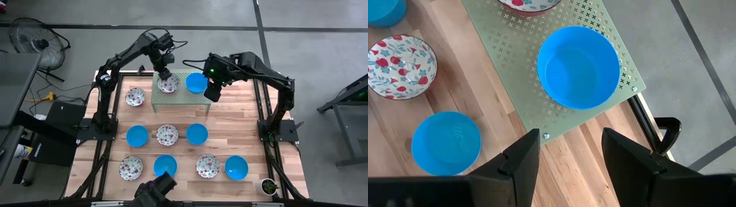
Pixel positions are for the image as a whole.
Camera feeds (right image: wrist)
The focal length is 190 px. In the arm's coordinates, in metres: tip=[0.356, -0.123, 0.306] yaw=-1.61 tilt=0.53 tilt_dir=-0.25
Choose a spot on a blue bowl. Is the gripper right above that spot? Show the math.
Blue bowl: pixel (578, 67)
Going straight down, the gripper lands at: (547, 133)
Gap right in the image ≈ 0.050 m
Gap up in the image ≈ 0.106 m
Image right, in the arm's axes = (cos(yaw), sin(yaw)) = (cos(-1.61), sin(-1.61)) = (-0.039, -0.999)
Image up, in the arm's axes = (-sin(yaw), cos(yaw)) = (0.999, -0.039)
Move = gap right · image right + gap up · image up = 0.050 · (-0.039, -0.999) + 0.106 · (0.999, -0.039) = (0.104, -0.054) m
Target = tip + move = (0.356, -0.123) + (0.104, -0.054) = (0.460, -0.177) m
Distance to move = √(0.104² + (-0.054)²) = 0.117 m
Lined up (within 0.02 m)? 0.117 ≥ 0.02, so no
